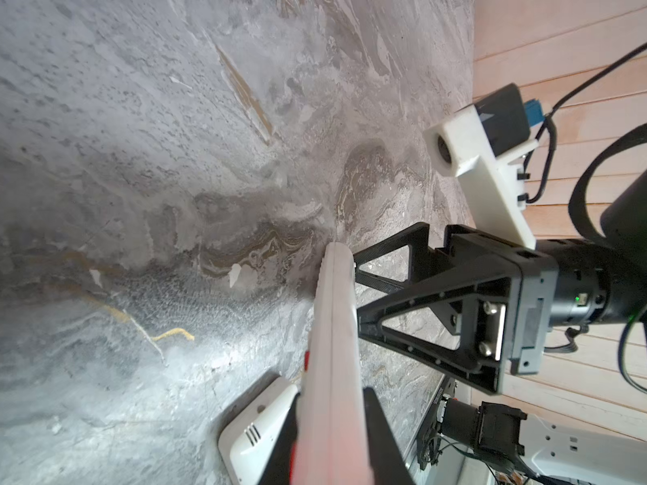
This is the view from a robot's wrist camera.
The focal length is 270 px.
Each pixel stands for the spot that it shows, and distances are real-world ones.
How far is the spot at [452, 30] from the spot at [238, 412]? 56.9cm
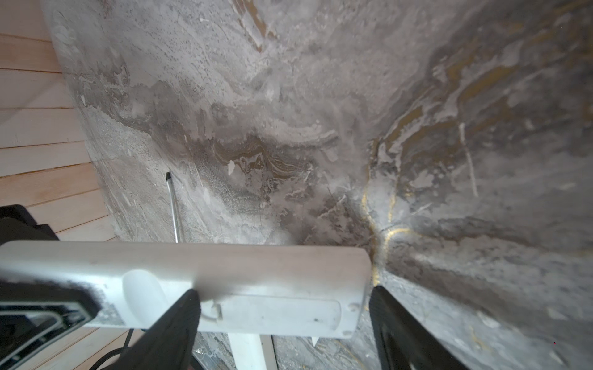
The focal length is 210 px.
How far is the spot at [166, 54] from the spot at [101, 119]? 24.4cm
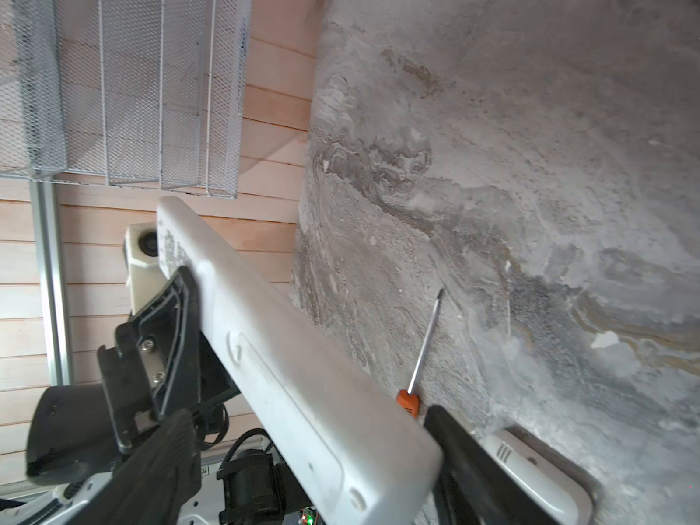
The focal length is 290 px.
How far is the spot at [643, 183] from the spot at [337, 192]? 32.4cm
